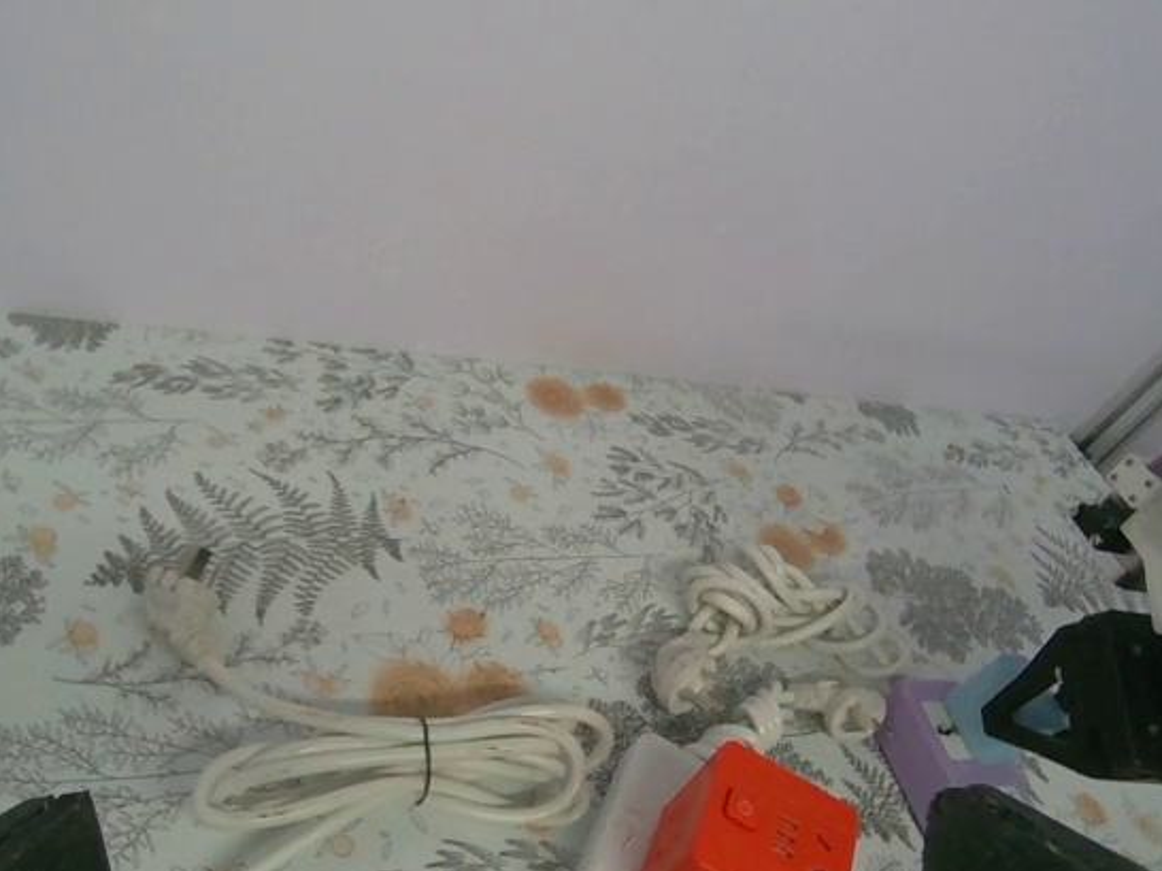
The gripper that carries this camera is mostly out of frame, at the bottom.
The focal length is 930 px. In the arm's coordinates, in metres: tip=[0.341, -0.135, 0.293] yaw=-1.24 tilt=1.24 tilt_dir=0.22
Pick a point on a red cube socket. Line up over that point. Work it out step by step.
Red cube socket: at (745, 863)
Spot straight below the gripper: below the image
Gap right in the image: about 0.152 m
Gap up in the image: about 0.100 m
Image right, in the arm's axes = (cos(yaw), sin(yaw)) = (cos(-1.24), sin(-1.24)) = (0.325, -0.946)
Image up, in the arm's axes = (-sin(yaw), cos(yaw)) = (0.946, 0.325)
Move = gap right * image right + gap up * image up = 0.152 * (0.325, -0.946) + 0.100 * (0.946, 0.325) = (0.144, -0.111) m
Target = tip + move = (0.341, -0.135) + (0.144, -0.111) = (0.485, -0.246) m
Distance to move = sqrt(0.144^2 + (-0.111)^2) = 0.182 m
Lined up to begin with (within 0.02 m)? 0.182 >= 0.02, so no
